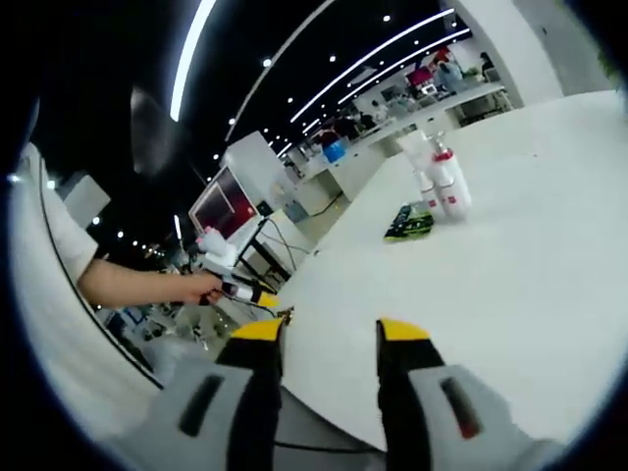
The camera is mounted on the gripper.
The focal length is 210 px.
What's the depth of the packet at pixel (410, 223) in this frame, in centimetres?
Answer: 44.3 cm
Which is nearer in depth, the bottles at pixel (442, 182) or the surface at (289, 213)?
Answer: the bottles at pixel (442, 182)
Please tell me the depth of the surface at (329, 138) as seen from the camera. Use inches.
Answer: 176.9 in
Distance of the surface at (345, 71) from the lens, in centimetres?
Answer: 402.4 cm
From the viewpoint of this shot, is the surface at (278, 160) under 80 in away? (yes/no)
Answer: no
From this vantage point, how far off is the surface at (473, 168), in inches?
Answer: 17.7 in
